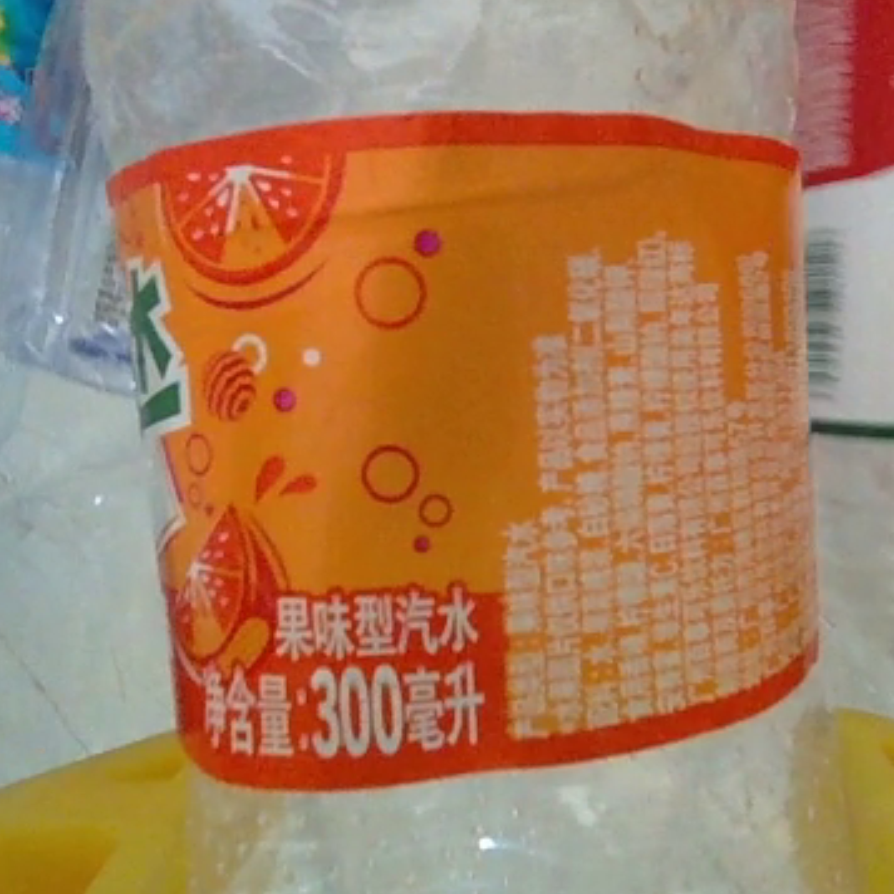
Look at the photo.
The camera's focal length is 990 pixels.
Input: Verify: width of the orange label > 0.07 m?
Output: No.
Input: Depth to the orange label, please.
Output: Along the camera's viewing axis, the orange label is 0.058 m out.
